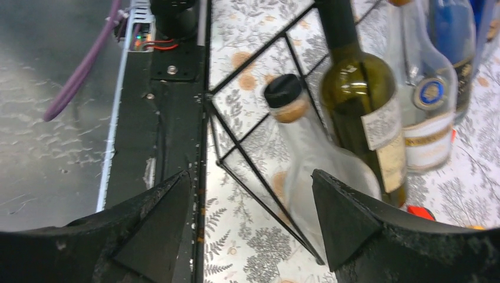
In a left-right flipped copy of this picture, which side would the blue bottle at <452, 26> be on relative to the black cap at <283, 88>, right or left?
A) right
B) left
B) left

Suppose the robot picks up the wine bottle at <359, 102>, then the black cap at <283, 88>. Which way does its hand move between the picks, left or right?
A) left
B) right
A) left

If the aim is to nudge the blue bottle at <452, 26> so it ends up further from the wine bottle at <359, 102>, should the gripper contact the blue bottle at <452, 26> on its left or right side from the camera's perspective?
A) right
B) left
B) left

